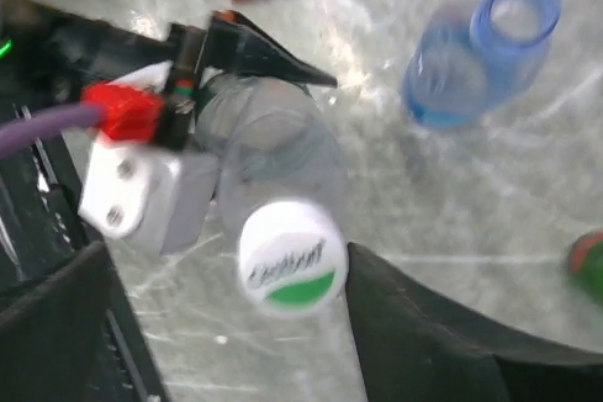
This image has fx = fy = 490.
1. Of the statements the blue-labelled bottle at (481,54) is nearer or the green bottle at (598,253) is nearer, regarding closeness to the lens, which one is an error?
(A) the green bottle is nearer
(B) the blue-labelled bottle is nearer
(A)
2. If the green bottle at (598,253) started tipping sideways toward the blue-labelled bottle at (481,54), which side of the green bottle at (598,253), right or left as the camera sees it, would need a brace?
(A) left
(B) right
(A)
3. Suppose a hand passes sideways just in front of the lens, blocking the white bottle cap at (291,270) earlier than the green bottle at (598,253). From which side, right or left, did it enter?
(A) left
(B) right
(A)
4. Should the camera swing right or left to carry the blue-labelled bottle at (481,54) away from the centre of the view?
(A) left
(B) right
(A)
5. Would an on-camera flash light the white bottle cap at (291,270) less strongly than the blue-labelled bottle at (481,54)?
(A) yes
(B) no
(B)
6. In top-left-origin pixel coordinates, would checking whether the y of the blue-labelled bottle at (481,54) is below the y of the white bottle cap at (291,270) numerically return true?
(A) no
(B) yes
(B)
